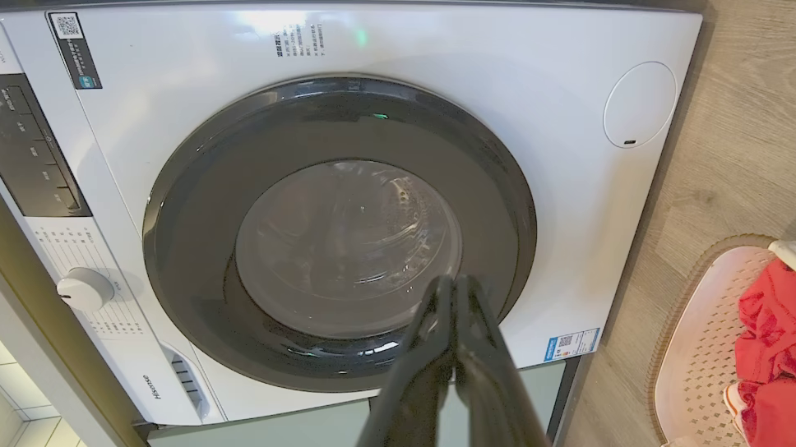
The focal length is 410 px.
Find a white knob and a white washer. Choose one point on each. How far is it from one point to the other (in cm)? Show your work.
White knob: pixel (85, 288), depth ≈ 48.2 cm
White washer: pixel (264, 158), depth ≈ 44.7 cm
Difference in the image plane ≈ 28.3 cm
Depth difference = 48.2 − 44.7 = 3.5 cm
Straight-line distance = √(difference in the image plane² + depth difference²) = √(28.3² + 3.5²) = 28.5 cm
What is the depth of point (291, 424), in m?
0.71
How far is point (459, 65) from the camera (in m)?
0.47
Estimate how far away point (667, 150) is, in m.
0.62
